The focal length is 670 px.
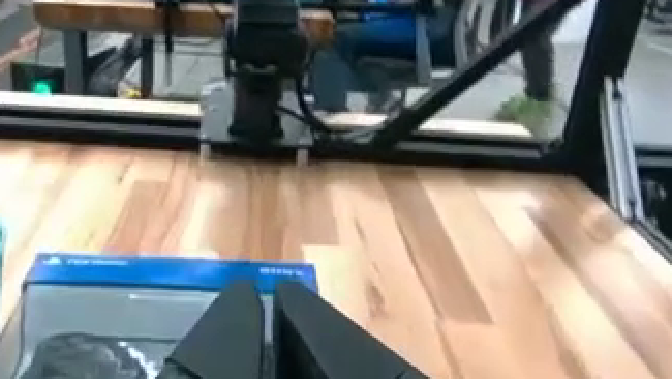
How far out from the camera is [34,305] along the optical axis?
1.137 ft

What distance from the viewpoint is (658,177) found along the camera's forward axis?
0.796 meters

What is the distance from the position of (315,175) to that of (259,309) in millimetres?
626

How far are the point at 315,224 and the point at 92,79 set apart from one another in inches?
64.54

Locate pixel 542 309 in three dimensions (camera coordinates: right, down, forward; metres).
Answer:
(0.150, 0.089, 0.527)

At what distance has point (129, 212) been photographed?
0.586 meters

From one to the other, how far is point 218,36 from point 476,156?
1.047 meters

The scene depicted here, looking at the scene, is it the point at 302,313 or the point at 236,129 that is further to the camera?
the point at 236,129

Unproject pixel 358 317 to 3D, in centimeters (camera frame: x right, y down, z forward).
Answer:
(1.4, 9.1, 48.6)

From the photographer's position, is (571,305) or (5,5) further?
(5,5)

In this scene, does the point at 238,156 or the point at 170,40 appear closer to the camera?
the point at 238,156

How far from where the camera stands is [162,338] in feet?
1.176

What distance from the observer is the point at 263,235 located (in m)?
0.580

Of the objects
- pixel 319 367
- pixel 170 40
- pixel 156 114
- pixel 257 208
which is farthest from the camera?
pixel 170 40

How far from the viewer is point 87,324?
0.352m

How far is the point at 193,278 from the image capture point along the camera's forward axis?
1.251ft

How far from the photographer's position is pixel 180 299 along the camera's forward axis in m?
0.368

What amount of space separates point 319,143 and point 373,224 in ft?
0.532

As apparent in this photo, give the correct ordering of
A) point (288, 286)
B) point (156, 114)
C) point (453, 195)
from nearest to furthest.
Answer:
1. point (288, 286)
2. point (453, 195)
3. point (156, 114)

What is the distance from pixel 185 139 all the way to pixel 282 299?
667 mm

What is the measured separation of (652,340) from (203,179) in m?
0.407

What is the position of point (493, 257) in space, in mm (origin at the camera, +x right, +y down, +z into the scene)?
(128, 58, 591)

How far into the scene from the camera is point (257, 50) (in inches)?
27.47
